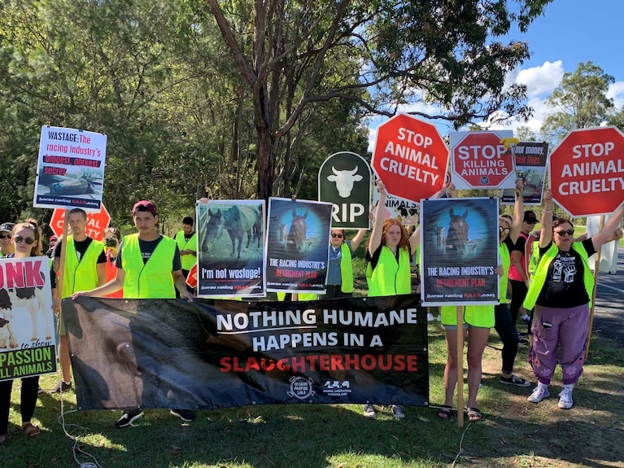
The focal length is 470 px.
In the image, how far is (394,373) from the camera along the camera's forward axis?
14.5 ft

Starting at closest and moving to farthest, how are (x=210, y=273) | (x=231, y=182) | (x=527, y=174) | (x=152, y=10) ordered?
(x=210, y=273), (x=527, y=174), (x=152, y=10), (x=231, y=182)

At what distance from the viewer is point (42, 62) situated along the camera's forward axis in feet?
40.4

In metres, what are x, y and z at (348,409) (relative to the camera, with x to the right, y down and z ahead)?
(0.36, 1.75, 4.70)

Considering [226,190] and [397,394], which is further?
[226,190]

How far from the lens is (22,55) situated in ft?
41.0

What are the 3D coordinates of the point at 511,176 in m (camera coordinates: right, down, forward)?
(1.90, -0.55, 4.52)

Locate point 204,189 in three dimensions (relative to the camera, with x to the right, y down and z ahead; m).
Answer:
(-3.57, -1.48, 15.58)

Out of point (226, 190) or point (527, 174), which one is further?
point (226, 190)

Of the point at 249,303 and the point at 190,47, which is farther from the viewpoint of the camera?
the point at 190,47

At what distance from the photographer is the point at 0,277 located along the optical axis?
394cm

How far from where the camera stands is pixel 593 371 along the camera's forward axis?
19.7ft

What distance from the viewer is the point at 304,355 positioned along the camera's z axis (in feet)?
14.5

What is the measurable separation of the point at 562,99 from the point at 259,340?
44.7m

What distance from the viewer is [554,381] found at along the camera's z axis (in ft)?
18.4

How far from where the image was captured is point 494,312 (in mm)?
4807

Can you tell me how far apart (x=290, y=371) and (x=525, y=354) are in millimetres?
4018

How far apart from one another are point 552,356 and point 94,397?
14.7 ft

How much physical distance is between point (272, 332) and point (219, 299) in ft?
1.94

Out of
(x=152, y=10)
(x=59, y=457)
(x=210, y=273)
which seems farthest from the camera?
(x=152, y=10)

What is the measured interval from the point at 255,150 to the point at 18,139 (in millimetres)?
7284

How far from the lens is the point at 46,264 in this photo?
4075 millimetres

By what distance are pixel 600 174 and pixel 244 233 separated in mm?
3958
